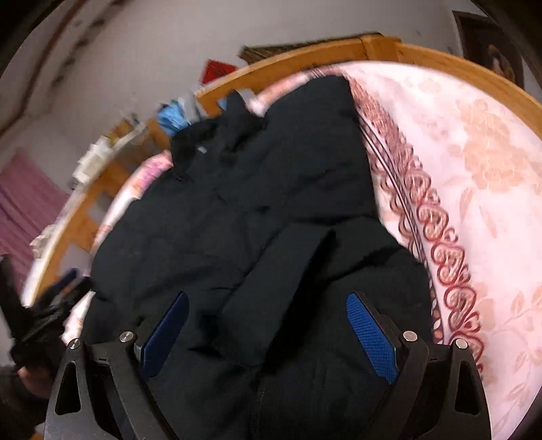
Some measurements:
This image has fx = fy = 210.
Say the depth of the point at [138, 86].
about 62.0 inches
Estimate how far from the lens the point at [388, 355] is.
about 2.4 inches
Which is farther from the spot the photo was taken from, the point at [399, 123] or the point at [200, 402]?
the point at [399, 123]
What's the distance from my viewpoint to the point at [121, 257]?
about 10.0 inches
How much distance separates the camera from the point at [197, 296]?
about 6.9 inches
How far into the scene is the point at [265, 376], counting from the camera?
about 4.6 inches
